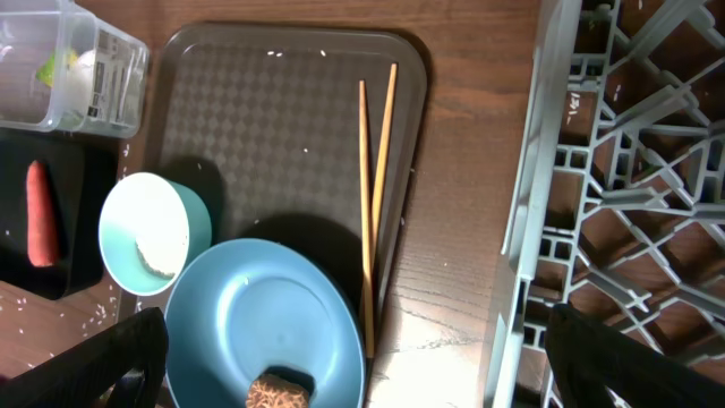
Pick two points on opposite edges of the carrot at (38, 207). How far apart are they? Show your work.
Actual size ≈ 13.9 cm
Edges: (34, 161), (44, 266)
Apparent size = √((44 − 34)² + (266 − 161)²) = 105 px
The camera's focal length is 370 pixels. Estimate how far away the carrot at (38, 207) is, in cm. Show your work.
Distance = focal length × actual size ÷ apparent size = 370 × 13.9 ÷ 105 = 49.0 cm
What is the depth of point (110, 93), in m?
0.382
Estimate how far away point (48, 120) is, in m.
0.339
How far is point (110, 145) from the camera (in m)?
0.441
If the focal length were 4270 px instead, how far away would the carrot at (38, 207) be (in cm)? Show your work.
Distance = focal length × actual size ÷ apparent size = 4270 × 13.9 ÷ 105 = 565.3 cm
